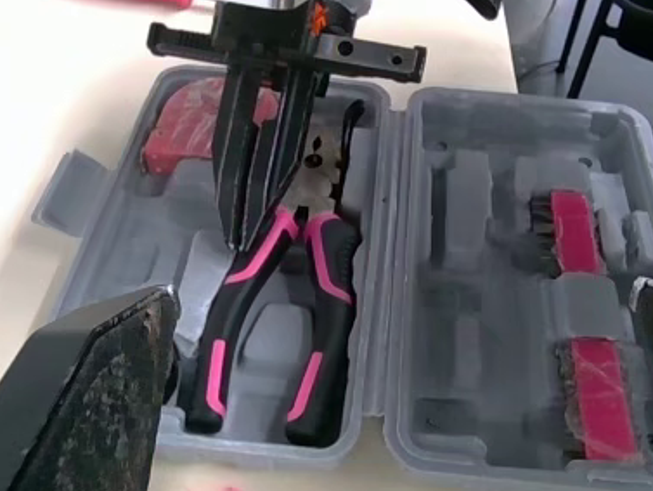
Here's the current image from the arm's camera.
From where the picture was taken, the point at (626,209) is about twenty-nine centimetres away.
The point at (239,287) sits twenty-six centimetres from the camera.
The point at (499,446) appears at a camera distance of twenty-three centimetres.
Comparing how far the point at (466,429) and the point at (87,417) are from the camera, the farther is the point at (466,429).
